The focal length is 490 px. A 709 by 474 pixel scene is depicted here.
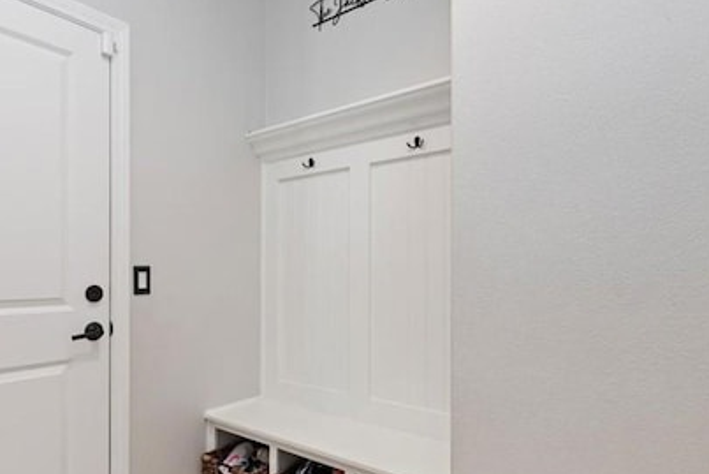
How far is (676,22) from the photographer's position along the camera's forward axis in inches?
38.7

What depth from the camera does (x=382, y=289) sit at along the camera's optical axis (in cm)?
199

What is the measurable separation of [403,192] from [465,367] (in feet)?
3.05

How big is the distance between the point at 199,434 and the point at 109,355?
0.57 meters

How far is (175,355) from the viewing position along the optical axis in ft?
6.34

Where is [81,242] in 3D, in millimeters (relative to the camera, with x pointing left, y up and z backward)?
(965, -20, -1626)

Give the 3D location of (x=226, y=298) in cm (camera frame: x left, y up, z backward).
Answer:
(60, -29, -218)

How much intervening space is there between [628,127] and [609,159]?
65 mm

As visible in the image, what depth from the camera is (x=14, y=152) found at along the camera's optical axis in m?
1.47

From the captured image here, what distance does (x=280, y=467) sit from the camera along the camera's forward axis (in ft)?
6.05

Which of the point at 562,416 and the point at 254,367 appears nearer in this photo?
the point at 562,416

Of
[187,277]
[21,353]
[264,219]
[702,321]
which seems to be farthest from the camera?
[264,219]

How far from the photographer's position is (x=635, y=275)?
988 millimetres

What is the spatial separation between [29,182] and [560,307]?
159 centimetres

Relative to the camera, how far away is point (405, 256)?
1.94 m

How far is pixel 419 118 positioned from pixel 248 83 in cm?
94

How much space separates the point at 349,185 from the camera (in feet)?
6.88

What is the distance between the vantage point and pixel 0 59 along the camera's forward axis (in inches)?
57.6

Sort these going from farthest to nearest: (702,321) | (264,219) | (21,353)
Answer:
(264,219), (21,353), (702,321)

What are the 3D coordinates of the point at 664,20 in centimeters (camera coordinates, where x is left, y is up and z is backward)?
(-57, 40, -99)

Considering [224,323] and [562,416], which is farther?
[224,323]

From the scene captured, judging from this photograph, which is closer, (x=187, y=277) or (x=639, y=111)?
(x=639, y=111)

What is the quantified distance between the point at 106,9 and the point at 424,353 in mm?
1757
